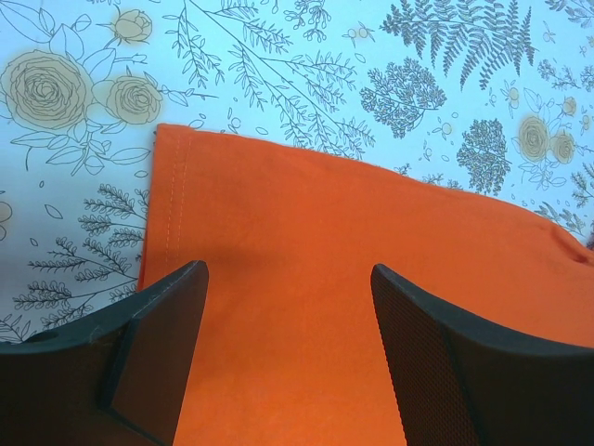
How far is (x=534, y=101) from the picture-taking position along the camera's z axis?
310mm

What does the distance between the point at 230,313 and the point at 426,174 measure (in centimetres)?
17.2

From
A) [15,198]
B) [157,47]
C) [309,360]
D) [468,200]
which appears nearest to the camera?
[15,198]

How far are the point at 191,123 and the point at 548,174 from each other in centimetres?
30.8

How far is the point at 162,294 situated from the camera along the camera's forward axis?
104 mm

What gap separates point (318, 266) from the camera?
23.9 centimetres

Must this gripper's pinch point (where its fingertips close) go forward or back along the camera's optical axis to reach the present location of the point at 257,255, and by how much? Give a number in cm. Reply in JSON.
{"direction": "forward", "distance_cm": 7.4}

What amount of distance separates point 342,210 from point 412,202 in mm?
59

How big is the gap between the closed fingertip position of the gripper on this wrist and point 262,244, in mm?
77

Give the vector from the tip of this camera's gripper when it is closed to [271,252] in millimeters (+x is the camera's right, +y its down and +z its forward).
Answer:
(-10, -2, 77)

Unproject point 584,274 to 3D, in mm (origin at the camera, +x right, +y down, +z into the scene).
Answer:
(280, 46, 342)

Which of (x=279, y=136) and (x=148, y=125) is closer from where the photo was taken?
(x=148, y=125)

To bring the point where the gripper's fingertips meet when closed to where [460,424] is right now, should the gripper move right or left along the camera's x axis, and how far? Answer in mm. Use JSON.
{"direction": "right", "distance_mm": 35}

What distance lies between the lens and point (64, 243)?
0.186 m

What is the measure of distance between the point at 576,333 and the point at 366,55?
0.323m

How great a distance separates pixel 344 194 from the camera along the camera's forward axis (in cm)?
24.5

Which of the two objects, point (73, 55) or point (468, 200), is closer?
point (73, 55)

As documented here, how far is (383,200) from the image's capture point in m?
0.256

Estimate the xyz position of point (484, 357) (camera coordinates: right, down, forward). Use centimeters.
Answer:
(3.4, 2.3, 6.2)

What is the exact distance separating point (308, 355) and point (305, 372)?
1.1cm

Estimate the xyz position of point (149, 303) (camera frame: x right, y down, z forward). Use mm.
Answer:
(-37, 20, 97)

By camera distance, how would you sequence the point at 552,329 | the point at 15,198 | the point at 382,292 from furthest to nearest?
the point at 552,329 > the point at 15,198 > the point at 382,292

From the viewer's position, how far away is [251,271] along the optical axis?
0.730ft

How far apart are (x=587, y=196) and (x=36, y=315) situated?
44.6 cm

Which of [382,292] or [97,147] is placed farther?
[97,147]

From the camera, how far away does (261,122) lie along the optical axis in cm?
22.3

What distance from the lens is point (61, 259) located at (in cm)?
18.6
